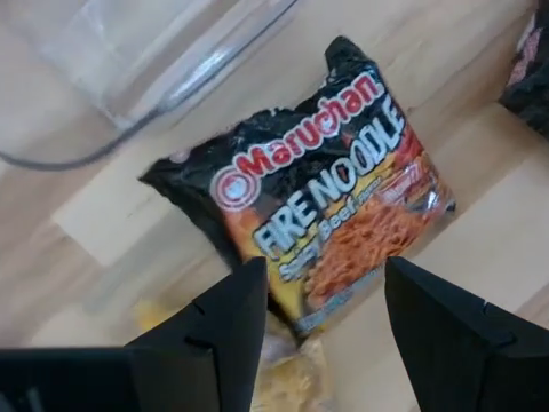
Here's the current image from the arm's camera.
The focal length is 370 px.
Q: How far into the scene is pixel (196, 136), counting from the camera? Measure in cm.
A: The camera is 22.3 cm from pixel (196, 136).
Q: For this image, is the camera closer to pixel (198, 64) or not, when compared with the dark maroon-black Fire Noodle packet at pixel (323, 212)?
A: No
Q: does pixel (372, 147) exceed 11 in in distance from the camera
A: No
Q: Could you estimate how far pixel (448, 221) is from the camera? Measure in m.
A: It's roughly 0.247 m from the lens.
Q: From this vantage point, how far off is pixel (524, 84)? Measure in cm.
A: Maybe 19.5 cm.
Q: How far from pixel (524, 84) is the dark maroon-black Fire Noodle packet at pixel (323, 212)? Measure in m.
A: Around 0.132 m, point to point.
